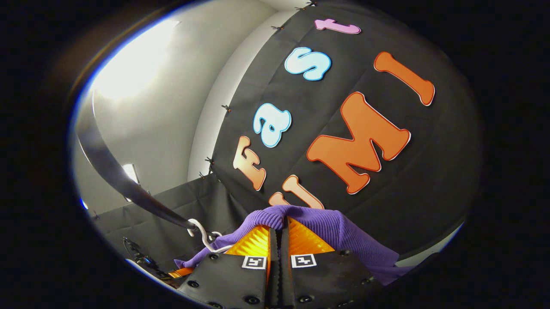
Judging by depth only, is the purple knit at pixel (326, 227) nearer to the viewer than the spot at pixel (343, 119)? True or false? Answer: true
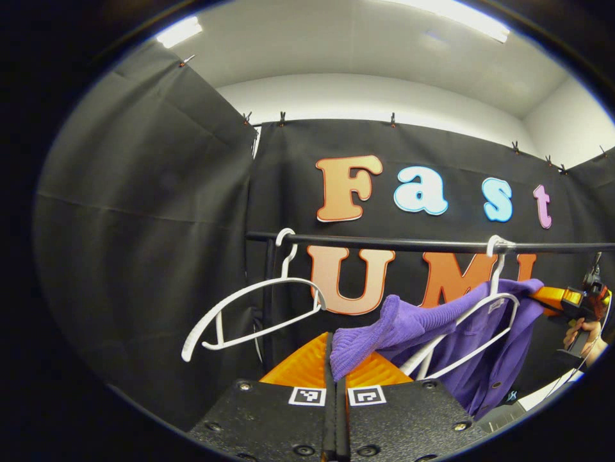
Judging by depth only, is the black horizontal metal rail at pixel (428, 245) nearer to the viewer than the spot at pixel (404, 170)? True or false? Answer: true
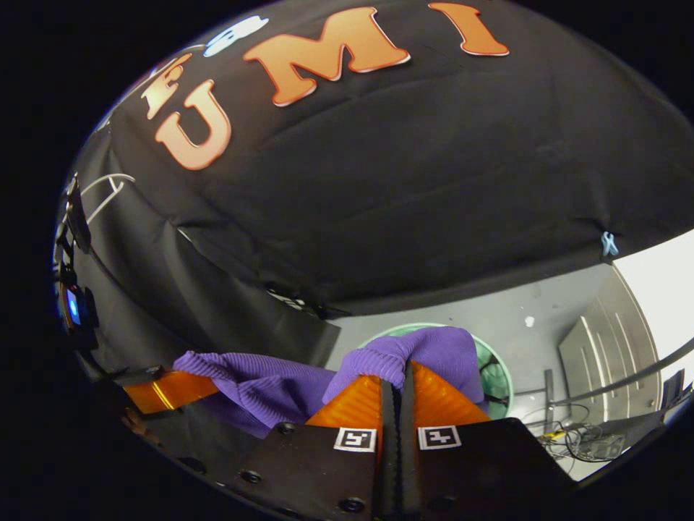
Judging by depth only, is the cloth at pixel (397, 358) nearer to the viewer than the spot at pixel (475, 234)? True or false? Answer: true
